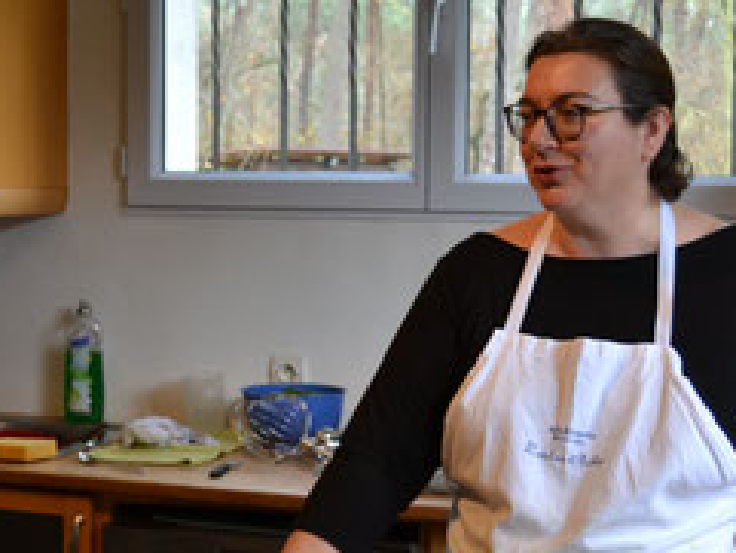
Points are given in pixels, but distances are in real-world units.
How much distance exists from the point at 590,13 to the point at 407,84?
1.39ft

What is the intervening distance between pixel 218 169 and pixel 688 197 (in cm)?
109

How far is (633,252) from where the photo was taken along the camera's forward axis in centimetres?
241

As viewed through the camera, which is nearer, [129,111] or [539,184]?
[539,184]

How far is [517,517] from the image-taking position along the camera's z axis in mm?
2313

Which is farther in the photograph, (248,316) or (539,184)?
(248,316)

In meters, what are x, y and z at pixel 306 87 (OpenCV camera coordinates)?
(-0.14, -0.43, 4.11)

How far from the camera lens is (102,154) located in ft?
13.9

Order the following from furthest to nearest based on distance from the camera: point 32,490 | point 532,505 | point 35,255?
point 35,255
point 32,490
point 532,505

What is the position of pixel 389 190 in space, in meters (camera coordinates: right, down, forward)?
(0.05, -0.19, 3.97)

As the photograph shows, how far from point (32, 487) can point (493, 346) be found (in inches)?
60.6

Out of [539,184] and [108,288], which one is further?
[108,288]

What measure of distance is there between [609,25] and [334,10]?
170 cm

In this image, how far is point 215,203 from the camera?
13.5 ft

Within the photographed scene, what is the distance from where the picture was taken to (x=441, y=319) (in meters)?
2.46

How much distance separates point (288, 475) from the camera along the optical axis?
359cm

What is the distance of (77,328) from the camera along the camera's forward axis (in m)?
4.20

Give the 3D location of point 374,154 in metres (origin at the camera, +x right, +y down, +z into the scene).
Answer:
(0.01, -0.27, 4.06)

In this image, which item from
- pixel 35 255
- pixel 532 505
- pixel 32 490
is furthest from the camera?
pixel 35 255

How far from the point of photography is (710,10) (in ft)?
12.6

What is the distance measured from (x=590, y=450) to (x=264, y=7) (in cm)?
208

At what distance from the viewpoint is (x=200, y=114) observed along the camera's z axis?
423cm

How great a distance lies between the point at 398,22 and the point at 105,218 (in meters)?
0.83
